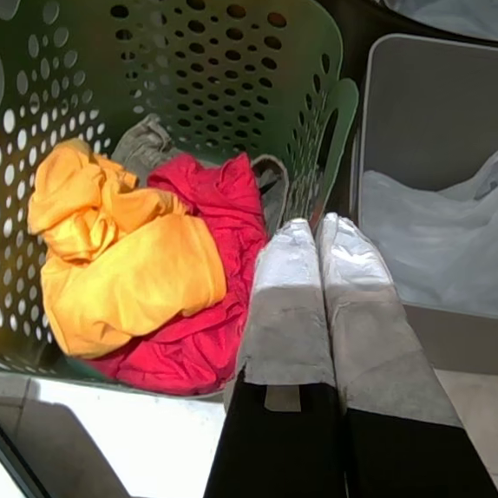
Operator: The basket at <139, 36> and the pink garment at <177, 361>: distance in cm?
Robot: About 34.1 centimeters
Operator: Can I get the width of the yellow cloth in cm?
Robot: About 15.6 centimeters
